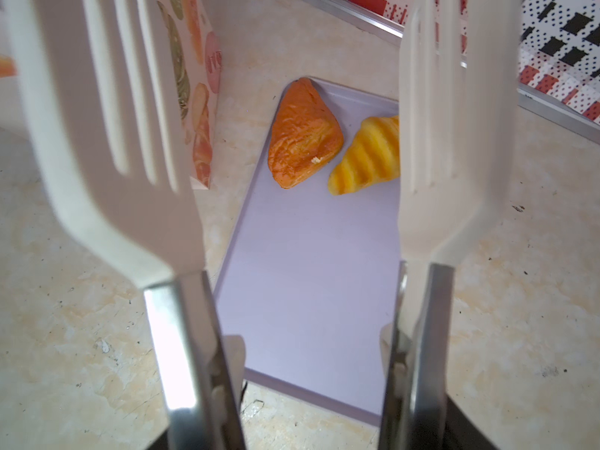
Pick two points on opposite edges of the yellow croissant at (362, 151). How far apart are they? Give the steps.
Real size ≈ 8.0 cm
Edge pixels: (362, 121), (364, 187)
Size in the image = √((364 − 362)² + (187 − 121)²) = 66 px
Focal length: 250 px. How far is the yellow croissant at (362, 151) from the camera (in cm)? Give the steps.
Depth = focal length × real size ÷ size in the image = 250 × 8.0 ÷ 66 = 30.3 cm
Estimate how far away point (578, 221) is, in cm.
33.8
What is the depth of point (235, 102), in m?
0.374
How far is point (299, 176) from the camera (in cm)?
32.8
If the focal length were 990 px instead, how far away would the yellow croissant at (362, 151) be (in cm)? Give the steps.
Depth = focal length × real size ÷ size in the image = 990 × 8.0 ÷ 66 = 120.0 cm
